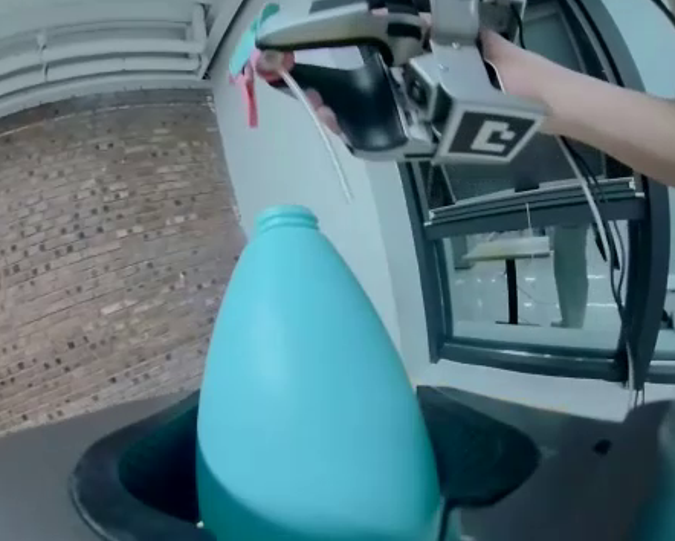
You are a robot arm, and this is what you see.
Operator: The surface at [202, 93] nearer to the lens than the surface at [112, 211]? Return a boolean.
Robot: false
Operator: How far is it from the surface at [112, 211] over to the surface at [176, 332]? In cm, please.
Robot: 88.9
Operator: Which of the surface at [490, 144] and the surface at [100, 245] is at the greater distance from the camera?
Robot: surface at [100, 245]
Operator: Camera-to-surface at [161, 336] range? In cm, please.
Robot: 120.9
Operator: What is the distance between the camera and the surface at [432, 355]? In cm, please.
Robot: 115.3
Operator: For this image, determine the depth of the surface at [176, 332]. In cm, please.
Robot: 127.9
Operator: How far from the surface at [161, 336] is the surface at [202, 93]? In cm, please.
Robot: 188.3
